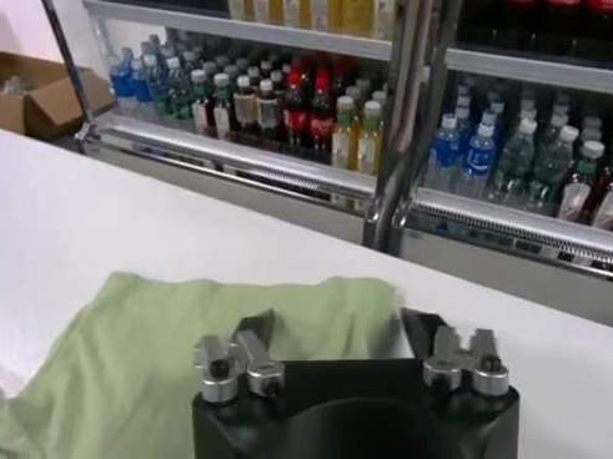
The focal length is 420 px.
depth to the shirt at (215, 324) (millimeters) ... 232
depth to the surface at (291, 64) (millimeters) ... 1075
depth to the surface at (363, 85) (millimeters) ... 1057
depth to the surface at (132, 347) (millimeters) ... 222
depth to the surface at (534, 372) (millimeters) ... 205
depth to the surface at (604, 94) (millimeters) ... 921
